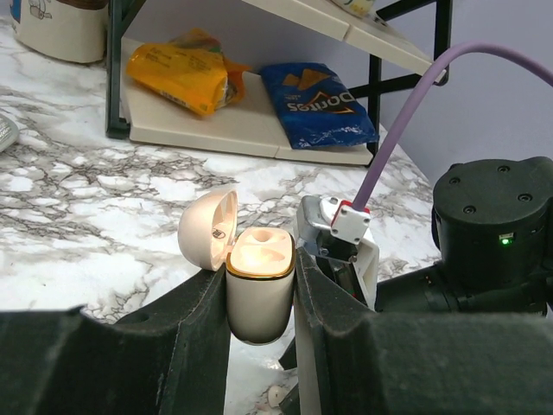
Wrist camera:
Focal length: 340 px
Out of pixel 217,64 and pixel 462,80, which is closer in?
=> It's pixel 217,64.
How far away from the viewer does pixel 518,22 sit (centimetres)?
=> Approximately 72.2 cm.
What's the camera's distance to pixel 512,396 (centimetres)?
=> I'd estimate 2.9 cm.
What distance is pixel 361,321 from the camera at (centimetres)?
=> About 3.5 cm from the camera.
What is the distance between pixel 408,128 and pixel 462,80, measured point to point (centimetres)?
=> Best guess: 17.4 cm.
